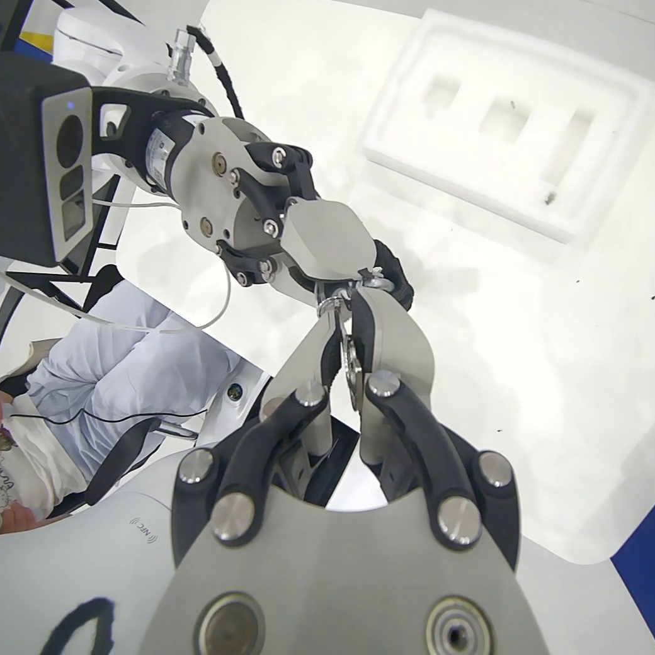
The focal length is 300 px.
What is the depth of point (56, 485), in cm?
60.5
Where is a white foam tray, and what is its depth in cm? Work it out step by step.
Position in the image: (522, 127)
Edges: (392, 70), (625, 169)
Size in the image = sqrt((625 - 392)^2 + (169 - 70)^2) = 253 px
Real size: about 33.6 cm
Depth = focal length * real size / size in the image = 300 * 33.6 / 253 = 39.8 cm
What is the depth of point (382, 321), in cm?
10.3
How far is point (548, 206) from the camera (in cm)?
35.8
